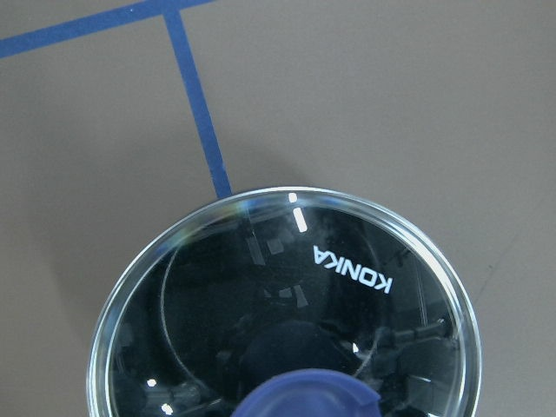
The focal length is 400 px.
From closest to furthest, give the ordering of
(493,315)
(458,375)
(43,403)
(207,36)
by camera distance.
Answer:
1. (458,375)
2. (207,36)
3. (43,403)
4. (493,315)

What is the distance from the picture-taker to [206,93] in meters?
0.249

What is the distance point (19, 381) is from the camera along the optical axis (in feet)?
0.860

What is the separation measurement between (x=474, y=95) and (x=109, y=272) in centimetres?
26.3

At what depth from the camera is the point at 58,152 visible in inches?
9.69

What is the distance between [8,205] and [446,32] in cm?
29.6

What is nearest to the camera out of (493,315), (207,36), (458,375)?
(458,375)

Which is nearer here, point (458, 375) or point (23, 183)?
point (458, 375)

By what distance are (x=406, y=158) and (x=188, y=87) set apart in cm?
14.6

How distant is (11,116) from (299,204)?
18.2cm

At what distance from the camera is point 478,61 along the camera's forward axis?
0.262m

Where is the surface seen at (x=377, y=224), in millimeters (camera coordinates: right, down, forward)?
(52, 8, 212)

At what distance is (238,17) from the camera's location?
0.805 feet

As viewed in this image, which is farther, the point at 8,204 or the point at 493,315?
the point at 493,315

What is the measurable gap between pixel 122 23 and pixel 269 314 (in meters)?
0.192

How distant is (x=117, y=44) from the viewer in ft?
0.792

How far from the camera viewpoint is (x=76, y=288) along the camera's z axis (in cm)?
25.8

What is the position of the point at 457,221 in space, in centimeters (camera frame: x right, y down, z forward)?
(12.2, 0.8, 27.5)

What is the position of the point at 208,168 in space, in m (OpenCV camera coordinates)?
(-0.044, -0.027, 0.255)

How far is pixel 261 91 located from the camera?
252 mm

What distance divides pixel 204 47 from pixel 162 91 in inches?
1.46

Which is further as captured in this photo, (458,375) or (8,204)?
(8,204)

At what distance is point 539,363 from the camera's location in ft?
0.968
